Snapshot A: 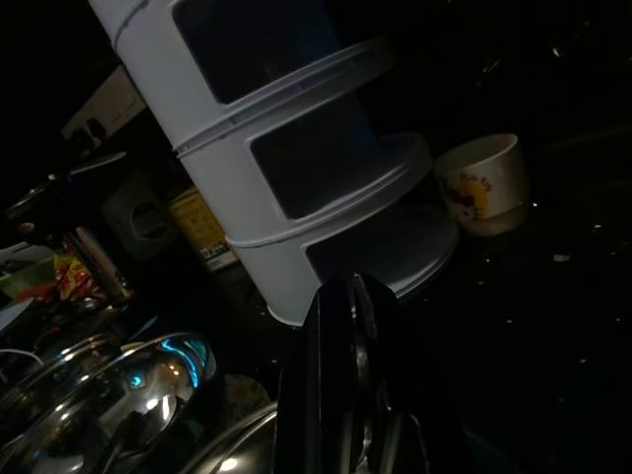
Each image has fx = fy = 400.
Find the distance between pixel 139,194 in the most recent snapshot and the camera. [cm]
64.8
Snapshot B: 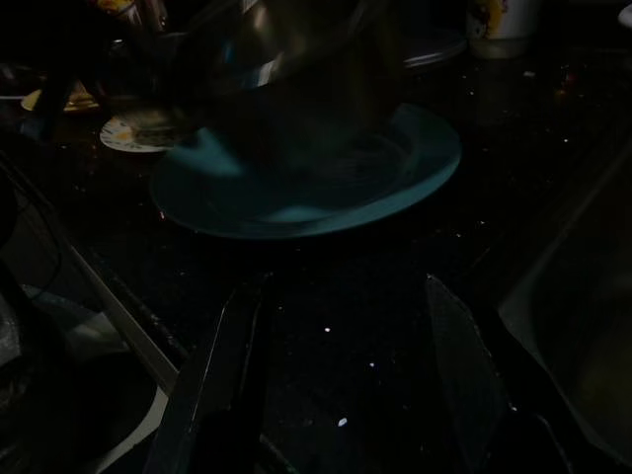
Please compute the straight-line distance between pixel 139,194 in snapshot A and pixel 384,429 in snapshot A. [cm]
65.7
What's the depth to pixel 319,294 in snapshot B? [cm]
18.2
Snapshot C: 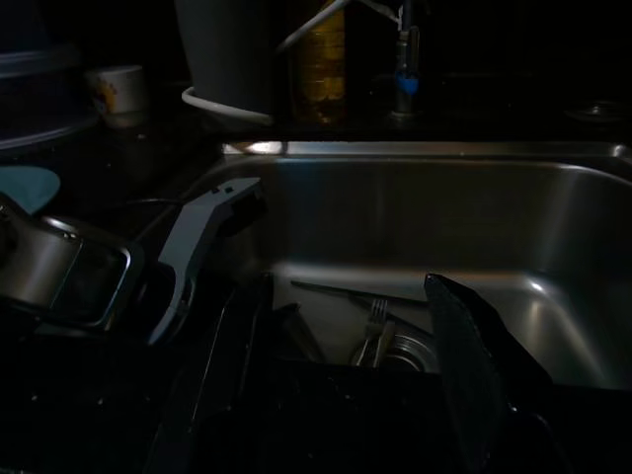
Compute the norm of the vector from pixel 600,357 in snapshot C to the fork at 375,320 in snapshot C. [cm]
25.1
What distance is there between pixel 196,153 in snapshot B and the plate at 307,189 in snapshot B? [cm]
10.8
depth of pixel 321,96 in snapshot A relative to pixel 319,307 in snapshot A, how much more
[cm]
23.4
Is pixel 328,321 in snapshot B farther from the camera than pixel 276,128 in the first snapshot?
No.
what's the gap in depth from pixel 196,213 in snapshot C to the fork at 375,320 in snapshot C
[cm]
27.8
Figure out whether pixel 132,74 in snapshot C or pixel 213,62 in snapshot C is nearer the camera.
pixel 213,62 in snapshot C
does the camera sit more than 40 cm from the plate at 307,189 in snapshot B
No.
